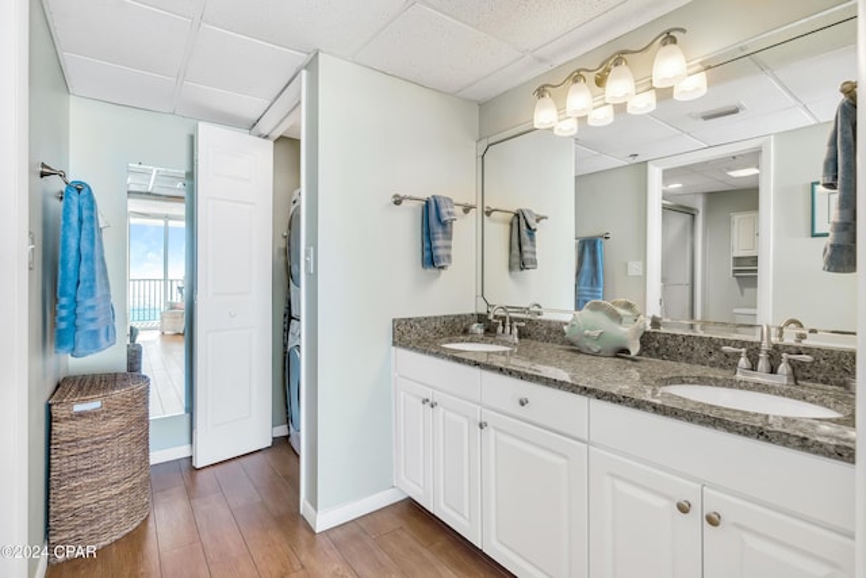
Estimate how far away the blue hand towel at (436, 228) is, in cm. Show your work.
Endpoints: (440, 195), (436, 269)
Actual size ≈ 38.5 cm
Size in pixels = sqrt((440 - 436)^2 + (269 - 195)^2) = 74 px
Focal length ≈ 430 px
Depth = focal length * actual size / size in pixels = 430 * 38.5 / 74 = 223.7 cm
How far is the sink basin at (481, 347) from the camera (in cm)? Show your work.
Endpoints: (441, 345), (512, 348)
Actual size ≈ 36.1 cm
Size in pixels = sqrt((512 - 441)^2 + (348 - 345)^2) = 71 px
Depth = focal length * actual size / size in pixels = 430 * 36.1 / 71 = 218.6 cm
